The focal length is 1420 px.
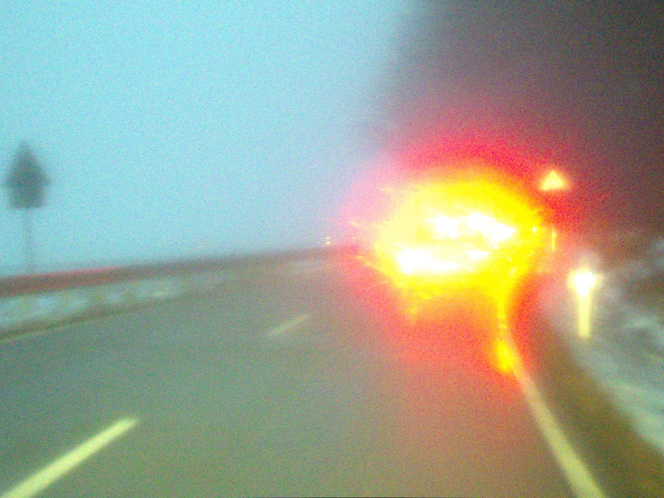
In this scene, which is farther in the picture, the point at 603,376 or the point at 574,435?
the point at 603,376

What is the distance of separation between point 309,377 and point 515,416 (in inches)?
122

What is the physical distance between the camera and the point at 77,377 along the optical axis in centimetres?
1354

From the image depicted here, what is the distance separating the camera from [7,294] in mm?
19800

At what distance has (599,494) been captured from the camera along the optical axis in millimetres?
7911

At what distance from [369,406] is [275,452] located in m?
2.17

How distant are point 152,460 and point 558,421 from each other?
325cm

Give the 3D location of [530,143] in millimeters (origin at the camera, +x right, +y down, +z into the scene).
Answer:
(5924, -3130, 42311)

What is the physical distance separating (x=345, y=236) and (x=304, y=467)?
134ft

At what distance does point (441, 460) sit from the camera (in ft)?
29.4

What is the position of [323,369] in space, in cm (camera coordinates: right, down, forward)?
(-8, 120, 1420)

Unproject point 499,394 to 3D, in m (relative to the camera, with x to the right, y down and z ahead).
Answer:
(1.45, 1.26, 12.29)

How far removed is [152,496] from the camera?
25.5 feet

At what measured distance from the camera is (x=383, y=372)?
13.9 m

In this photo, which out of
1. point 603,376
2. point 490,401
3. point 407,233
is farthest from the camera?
point 407,233

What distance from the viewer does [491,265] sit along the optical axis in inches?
1092

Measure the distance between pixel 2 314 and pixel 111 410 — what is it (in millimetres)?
10629

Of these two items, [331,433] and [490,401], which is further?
[490,401]

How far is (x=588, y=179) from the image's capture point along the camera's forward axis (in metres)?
42.2

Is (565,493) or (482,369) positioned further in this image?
(482,369)

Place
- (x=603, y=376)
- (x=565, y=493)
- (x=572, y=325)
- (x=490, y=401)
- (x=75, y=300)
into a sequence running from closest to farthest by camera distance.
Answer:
(x=565, y=493), (x=490, y=401), (x=603, y=376), (x=572, y=325), (x=75, y=300)

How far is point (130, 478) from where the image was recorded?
327 inches

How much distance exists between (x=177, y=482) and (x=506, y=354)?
7.78 meters
